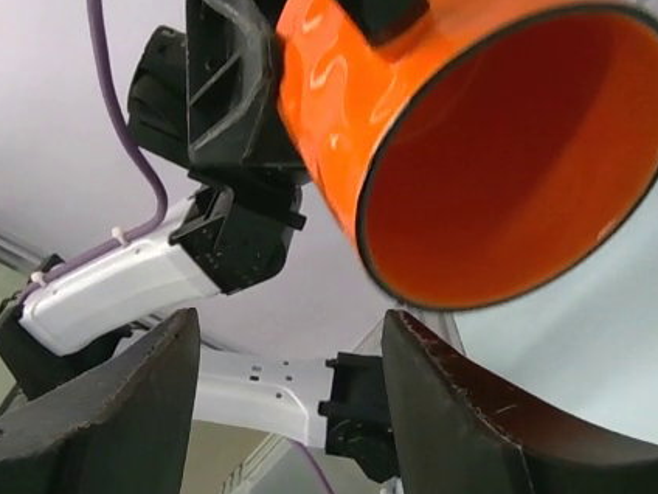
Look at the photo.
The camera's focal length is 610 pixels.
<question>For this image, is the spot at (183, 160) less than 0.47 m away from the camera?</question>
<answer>yes</answer>
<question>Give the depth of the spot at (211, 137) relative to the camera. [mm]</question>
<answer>~235 mm</answer>
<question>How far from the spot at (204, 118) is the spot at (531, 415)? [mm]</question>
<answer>~196 mm</answer>
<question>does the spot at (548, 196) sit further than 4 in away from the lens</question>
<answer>yes</answer>
